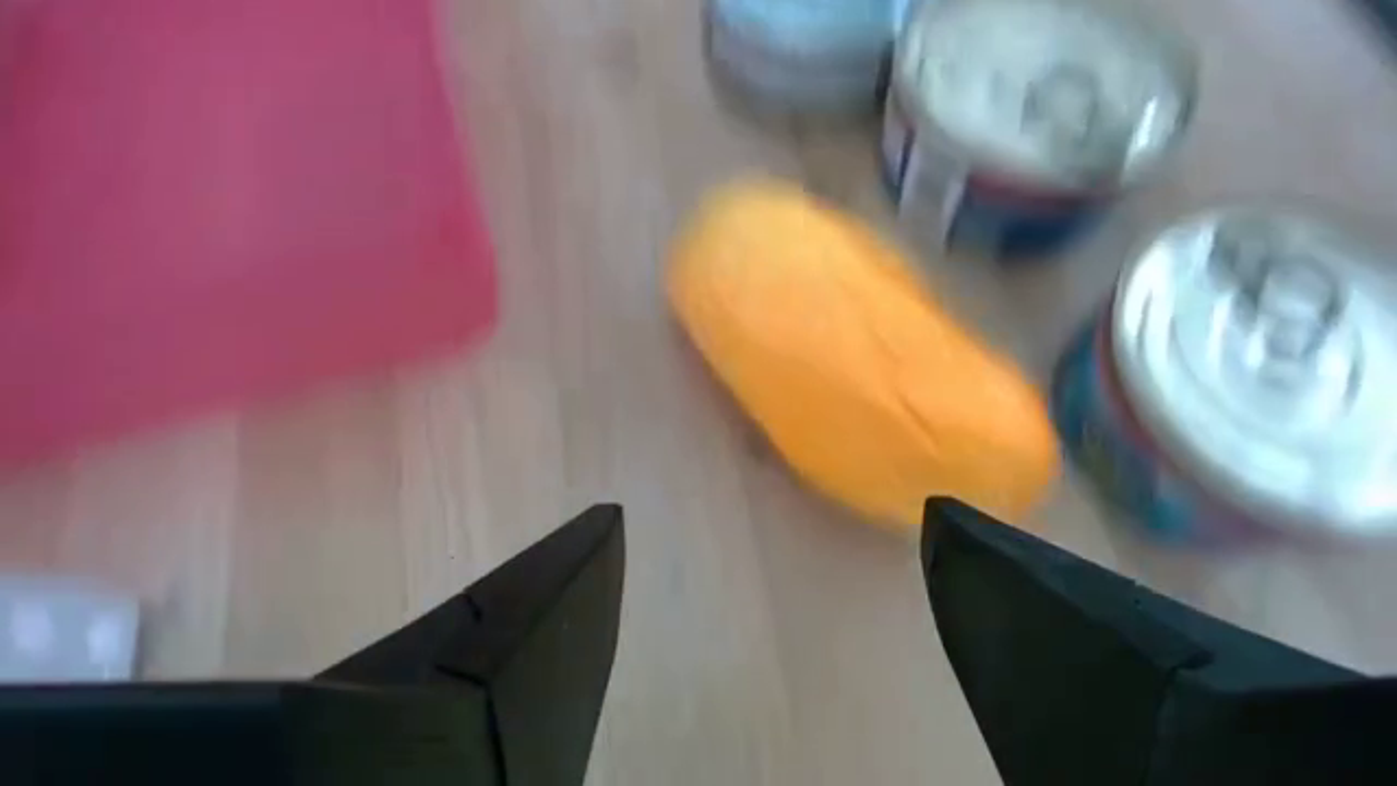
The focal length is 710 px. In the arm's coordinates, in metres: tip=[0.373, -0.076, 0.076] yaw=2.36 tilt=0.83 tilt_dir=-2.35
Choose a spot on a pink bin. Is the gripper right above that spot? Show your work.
Pink bin: at (245, 247)
Where the gripper would land: (746, 621)
Error right in the picture ≈ -0.161 m
Error up in the picture ≈ 0.117 m
Picture right, in the arm's axes = (cos(yaw), sin(yaw)) = (cos(2.36), sin(2.36)) = (-0.710, 0.704)
Picture up, in the arm's axes = (-sin(yaw), cos(yaw)) = (-0.704, -0.710)
Move = error right * picture right + error up * picture up = -0.161 * (-0.710, 0.704) + 0.117 * (-0.704, -0.710) = (0.032, -0.196) m
Goal = tip + move = (0.373, -0.076) + (0.032, -0.196) = (0.405, -0.272) m
Distance to move = sqrt(0.032^2 + (-0.196)^2) = 0.199 m
Lined up (within 0.02 m)? 0.199 >= 0.02, so no
